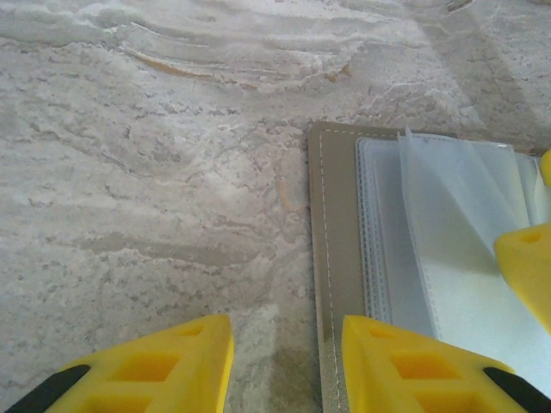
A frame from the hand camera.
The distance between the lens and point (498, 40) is 153mm.
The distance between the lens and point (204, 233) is 99mm.
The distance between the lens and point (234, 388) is 93mm.
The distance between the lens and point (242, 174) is 106mm.
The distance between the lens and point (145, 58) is 105mm.
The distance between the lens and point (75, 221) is 90mm.
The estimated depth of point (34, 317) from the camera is 83mm.
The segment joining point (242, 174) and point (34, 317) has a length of 66mm.
